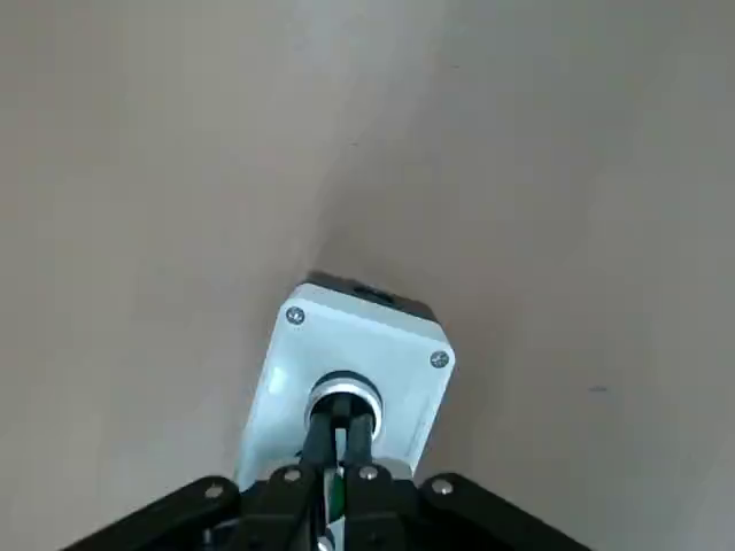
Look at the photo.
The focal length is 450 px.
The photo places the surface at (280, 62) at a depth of 21.2 centimeters.
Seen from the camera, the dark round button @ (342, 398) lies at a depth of 15.9 centimeters.
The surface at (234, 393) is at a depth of 24.2 centimeters.
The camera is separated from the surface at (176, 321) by 23.5 centimeters.
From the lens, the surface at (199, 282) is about 23.1 centimeters away.
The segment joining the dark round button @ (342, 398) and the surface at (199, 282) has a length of 11.5 centimeters.
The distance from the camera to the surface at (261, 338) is 23.6 centimeters.
